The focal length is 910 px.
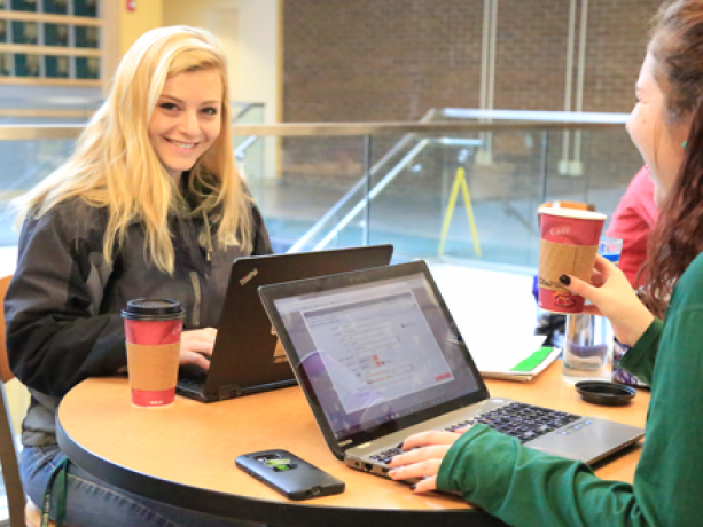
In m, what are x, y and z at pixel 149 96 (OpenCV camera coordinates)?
(-0.43, -0.35, 1.92)

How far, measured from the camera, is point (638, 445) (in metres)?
1.32

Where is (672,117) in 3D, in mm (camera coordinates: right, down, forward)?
(370, -168, 1038)

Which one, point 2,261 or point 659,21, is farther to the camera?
point 2,261

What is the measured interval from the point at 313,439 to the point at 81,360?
564 mm

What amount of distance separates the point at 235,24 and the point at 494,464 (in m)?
10.9

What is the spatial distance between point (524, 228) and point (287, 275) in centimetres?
533

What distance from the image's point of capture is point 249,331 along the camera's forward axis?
147 centimetres

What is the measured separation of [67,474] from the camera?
163 cm

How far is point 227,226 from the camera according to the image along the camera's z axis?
2.02 meters

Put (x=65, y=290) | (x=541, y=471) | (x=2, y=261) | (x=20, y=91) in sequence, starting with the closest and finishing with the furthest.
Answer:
(x=541, y=471) → (x=65, y=290) → (x=2, y=261) → (x=20, y=91)

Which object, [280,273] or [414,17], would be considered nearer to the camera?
[280,273]

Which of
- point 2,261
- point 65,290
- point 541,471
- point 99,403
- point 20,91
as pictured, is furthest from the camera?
point 20,91

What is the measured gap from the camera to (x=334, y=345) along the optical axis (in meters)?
1.28

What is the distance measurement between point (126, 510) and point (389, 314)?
1.93 feet

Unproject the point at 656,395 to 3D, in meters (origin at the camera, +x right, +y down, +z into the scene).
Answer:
(0.33, 0.14, 0.97)

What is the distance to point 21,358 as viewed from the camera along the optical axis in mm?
1697

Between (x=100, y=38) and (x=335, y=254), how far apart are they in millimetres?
9167

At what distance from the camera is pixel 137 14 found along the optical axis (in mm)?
10039

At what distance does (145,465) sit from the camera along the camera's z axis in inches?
46.5

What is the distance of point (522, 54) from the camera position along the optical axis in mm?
9268

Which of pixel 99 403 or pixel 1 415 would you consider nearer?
pixel 99 403

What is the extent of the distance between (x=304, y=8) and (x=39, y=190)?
9.57m
